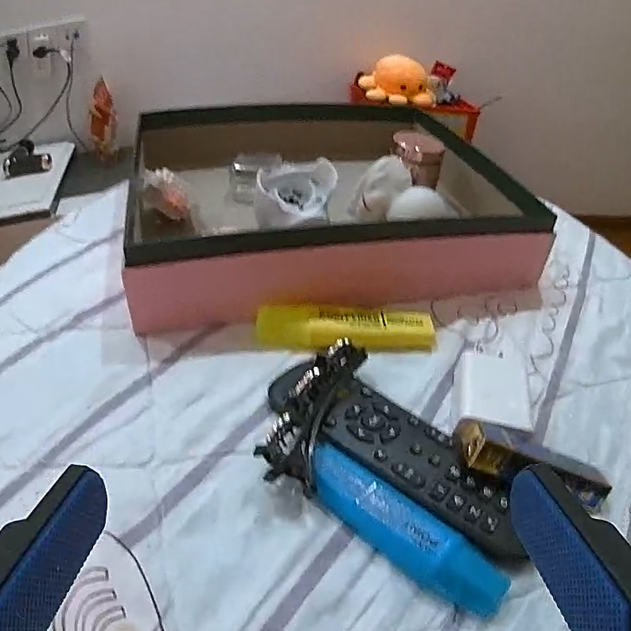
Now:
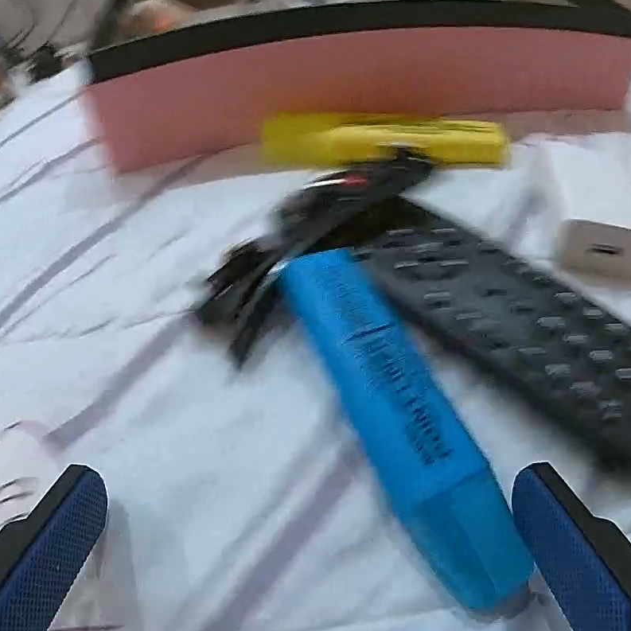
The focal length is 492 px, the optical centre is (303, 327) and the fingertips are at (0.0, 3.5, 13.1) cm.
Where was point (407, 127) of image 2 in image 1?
[365, 320]
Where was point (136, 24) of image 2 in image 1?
[150, 193]
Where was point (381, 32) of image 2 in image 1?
[349, 245]
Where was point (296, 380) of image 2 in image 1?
[291, 503]
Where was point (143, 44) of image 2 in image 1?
[169, 245]
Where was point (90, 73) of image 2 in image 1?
[123, 256]
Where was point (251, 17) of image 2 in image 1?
[252, 234]
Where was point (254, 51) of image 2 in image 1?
[252, 257]
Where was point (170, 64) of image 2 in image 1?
[189, 261]
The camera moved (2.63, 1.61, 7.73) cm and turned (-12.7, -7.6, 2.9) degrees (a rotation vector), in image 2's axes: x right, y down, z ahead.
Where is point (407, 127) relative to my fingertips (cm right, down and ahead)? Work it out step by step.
In image 1: (365, 320)
Lens distortion: too large to triangulate
Depth ≈ 19.3 cm
Right of the camera ≈ 4.4 cm
Down from the camera ≈ -8.5 cm
Offset = (right, down, depth) − fingertips = (4.4, -8.5, 19.3) − (0.0, 3.5, 13.1) = (4.4, -12.0, 6.2) cm
Would closing now pinch that exact spot? no
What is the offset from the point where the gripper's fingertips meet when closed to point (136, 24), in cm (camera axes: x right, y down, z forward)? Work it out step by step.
In image 1: (150, 193)
Lens distortion: too large to triangulate
Depth ≈ 24.2 cm
Right of the camera ≈ -10.0 cm
Down from the camera ≈ -18.2 cm
Offset = (right, down, depth) − fingertips = (-10.0, -18.2, 24.2) − (0.0, 3.5, 13.1) = (-10.0, -21.7, 11.1) cm
Would closing now pinch that exact spot? no
